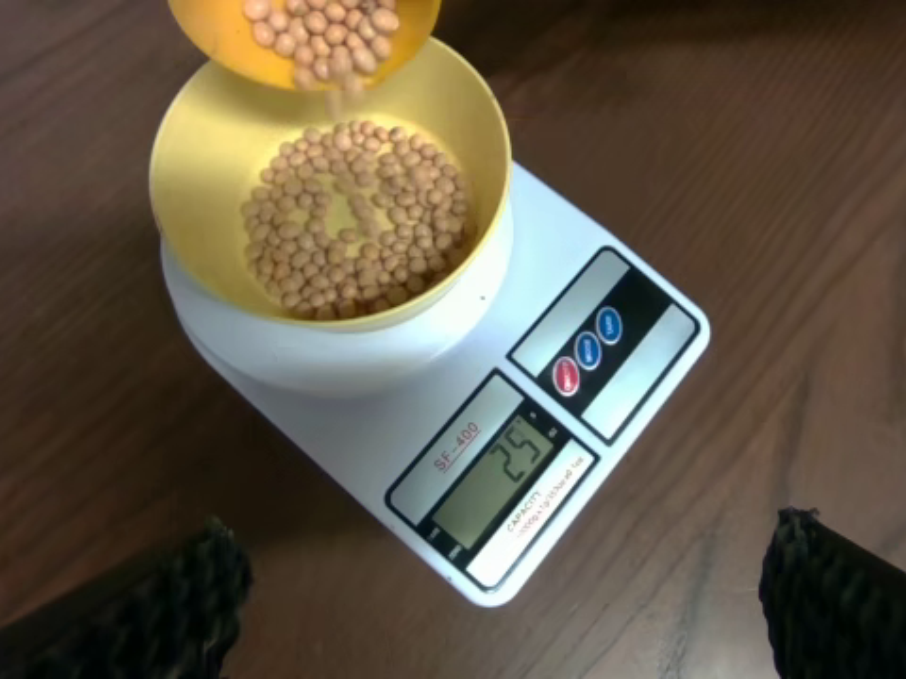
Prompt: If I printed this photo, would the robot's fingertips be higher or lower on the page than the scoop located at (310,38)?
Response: lower

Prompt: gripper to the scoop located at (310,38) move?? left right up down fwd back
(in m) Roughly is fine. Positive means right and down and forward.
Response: [-0.05, -0.07, 0.11]

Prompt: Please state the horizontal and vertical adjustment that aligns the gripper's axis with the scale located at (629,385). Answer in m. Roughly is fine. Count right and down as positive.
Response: [0.05, 0.06]

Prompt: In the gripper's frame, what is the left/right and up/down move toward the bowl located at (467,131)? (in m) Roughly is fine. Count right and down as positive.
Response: [-0.02, -0.04]

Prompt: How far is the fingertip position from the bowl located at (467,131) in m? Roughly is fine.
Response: 0.18

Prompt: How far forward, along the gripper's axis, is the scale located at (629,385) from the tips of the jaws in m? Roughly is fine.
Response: 0.15

